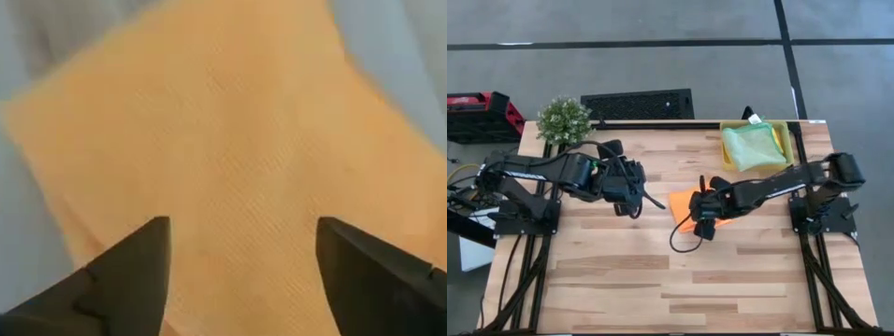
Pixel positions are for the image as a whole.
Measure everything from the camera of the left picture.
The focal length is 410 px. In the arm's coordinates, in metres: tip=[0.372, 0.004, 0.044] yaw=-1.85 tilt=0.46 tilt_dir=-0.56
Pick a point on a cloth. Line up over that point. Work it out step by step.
Cloth: pixel (229, 111)
Spot straight below the gripper: (213, 217)
Offset right in the picture ≈ 0.007 m
Offset up in the picture ≈ 0.045 m
Picture right, in the arm's axes = (cos(yaw), sin(yaw)) = (cos(-1.85), sin(-1.85)) = (-0.276, -0.961)
Picture up, in the arm's axes = (-sin(yaw), cos(yaw)) = (0.961, -0.276)
Move = offset right × picture right + offset up × picture up = 0.007 × (-0.276, -0.961) + 0.045 × (0.961, -0.276) = (0.041, -0.019) m
New position = tip + move = (0.372, 0.004) + (0.041, -0.019) = (0.413, -0.015) m
Distance to move = √(0.041² + (-0.019)²) = 0.045 m
Lined up before the move (within 0.02 m)? 0.045 ≥ 0.02, so no
